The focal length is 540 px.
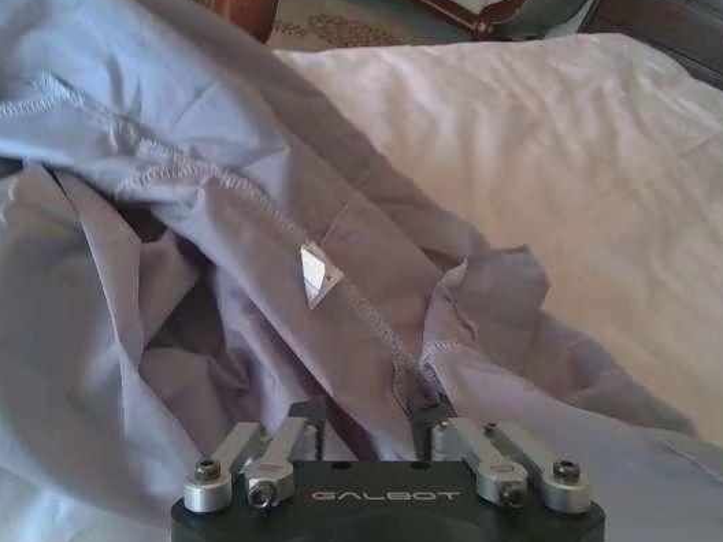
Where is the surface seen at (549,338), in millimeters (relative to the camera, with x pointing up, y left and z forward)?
(-51, -140, 404)

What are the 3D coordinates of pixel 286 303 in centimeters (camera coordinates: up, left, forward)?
(-1.6, 3.6, 25.8)

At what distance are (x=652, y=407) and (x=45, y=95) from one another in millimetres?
415

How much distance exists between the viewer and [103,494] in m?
0.222

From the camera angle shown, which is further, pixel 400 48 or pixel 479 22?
pixel 479 22

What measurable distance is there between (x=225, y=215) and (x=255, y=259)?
3.0cm

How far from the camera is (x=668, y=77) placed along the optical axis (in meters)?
1.342

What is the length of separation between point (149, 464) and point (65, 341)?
6.7 centimetres

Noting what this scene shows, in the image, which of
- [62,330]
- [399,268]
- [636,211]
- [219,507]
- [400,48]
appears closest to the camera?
[219,507]

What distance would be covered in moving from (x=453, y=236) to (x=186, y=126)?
21.6 centimetres

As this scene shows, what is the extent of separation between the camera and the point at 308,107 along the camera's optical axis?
16.03 inches

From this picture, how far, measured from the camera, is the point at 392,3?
3.685 m

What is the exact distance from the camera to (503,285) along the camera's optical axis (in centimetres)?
37.3

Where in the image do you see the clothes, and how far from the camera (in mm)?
[158, 262], 265 mm

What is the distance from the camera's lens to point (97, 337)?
0.786 ft

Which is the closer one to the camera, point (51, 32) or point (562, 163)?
point (51, 32)

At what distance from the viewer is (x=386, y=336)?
284mm

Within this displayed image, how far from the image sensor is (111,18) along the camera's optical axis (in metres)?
0.302
